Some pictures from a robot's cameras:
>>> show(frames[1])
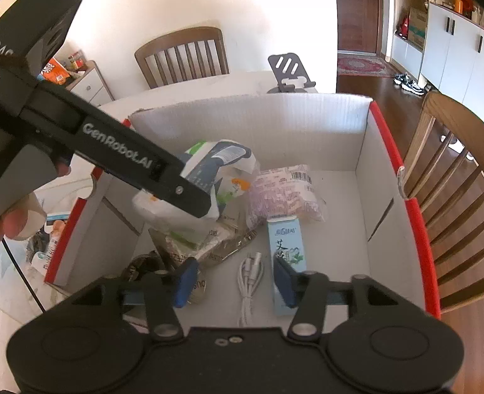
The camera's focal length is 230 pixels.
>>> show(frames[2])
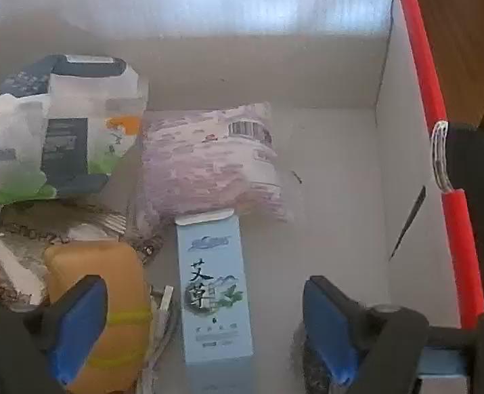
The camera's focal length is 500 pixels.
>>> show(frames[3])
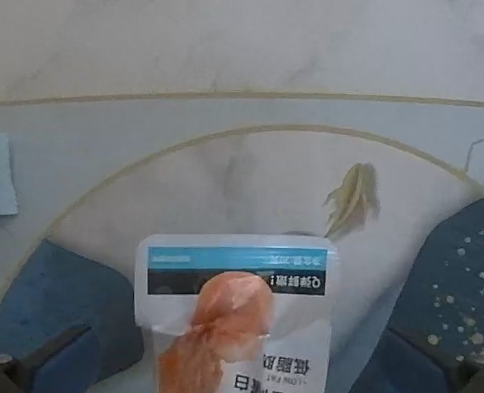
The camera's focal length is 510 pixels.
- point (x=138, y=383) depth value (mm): 176
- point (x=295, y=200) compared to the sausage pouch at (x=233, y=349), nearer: sausage pouch at (x=233, y=349)
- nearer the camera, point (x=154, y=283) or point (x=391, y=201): point (x=154, y=283)
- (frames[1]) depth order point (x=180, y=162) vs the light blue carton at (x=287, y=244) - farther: light blue carton at (x=287, y=244)
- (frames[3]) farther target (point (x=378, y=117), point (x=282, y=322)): point (x=378, y=117)
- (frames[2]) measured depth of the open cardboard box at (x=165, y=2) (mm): 242
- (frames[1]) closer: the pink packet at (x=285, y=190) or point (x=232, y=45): pink packet at (x=285, y=190)
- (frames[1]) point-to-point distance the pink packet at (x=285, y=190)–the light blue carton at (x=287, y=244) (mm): 51
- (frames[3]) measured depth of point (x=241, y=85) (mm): 251
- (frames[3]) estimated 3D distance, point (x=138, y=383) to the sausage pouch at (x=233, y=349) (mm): 41
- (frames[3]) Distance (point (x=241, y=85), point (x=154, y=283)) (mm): 119
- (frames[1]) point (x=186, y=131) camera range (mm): 262
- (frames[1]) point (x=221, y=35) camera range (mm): 873
